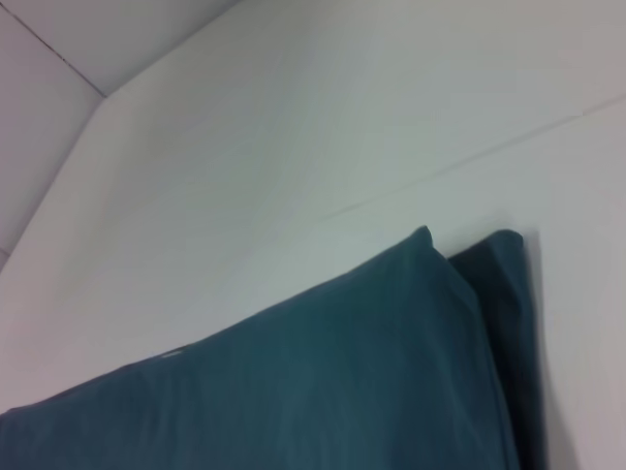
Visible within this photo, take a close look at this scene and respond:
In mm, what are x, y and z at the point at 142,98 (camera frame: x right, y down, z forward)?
(-285, -228, 1057)

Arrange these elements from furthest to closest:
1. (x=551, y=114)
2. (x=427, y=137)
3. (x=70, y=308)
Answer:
(x=70, y=308) > (x=427, y=137) > (x=551, y=114)

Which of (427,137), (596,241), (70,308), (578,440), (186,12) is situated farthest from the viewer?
(186,12)

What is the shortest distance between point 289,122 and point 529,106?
0.910 feet

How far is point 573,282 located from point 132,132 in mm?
798

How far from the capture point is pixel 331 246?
456 millimetres

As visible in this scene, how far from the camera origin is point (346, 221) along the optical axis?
0.46m

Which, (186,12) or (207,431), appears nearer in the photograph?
(207,431)

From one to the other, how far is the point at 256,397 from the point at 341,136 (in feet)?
0.80

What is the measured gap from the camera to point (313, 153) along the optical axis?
559 mm

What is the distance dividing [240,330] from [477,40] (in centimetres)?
29.1

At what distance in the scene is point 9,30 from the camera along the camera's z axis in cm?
111.0

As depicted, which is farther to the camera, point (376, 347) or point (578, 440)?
point (376, 347)

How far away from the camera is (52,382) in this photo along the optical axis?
62.6 centimetres

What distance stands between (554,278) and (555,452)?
89 mm

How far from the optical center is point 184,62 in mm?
1020

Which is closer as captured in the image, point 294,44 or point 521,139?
point 521,139

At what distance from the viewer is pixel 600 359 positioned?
278 millimetres

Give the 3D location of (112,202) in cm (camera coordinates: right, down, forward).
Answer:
(-26.6, -4.2, 83.9)

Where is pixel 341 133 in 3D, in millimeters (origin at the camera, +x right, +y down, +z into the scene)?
(25, -89, 547)

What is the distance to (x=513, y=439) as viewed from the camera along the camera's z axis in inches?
11.00

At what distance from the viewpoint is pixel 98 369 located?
22.77 inches

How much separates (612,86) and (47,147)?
39.43 inches
